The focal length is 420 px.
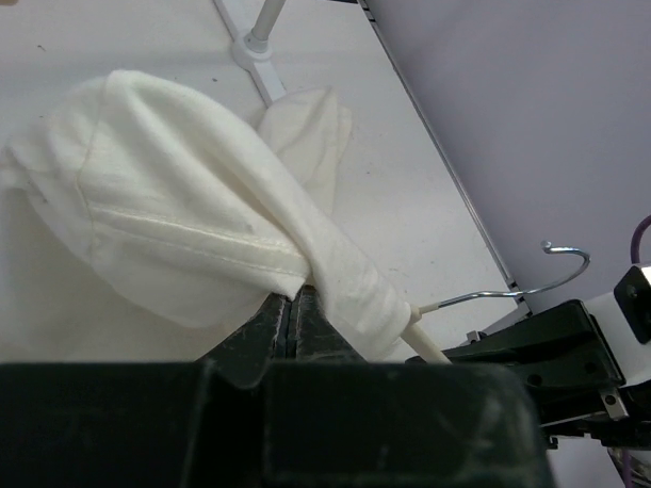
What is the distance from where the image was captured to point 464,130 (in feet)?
2.688

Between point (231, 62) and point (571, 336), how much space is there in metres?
0.557

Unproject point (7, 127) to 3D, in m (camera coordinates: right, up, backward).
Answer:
(-0.331, 0.122, -0.421)

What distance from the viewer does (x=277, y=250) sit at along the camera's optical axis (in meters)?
0.136

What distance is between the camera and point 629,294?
272 millimetres

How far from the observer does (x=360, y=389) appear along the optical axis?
0.109ft

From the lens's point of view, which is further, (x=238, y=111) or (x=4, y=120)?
(x=238, y=111)

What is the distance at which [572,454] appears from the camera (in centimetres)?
67.2

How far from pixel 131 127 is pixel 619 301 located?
1.005ft

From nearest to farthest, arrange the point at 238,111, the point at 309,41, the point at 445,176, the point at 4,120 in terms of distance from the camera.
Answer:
the point at 4,120 → the point at 238,111 → the point at 309,41 → the point at 445,176

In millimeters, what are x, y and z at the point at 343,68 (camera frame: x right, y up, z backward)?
(32, 311, -742)

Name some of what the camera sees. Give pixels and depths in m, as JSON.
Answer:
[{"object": "t-shirt", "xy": [160, 199], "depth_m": 0.139}]

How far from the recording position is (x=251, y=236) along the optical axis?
0.452 feet

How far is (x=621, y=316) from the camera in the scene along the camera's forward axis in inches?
10.98

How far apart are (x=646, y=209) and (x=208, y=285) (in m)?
0.721

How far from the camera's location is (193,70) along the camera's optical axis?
57.0 centimetres

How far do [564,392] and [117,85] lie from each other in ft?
0.985
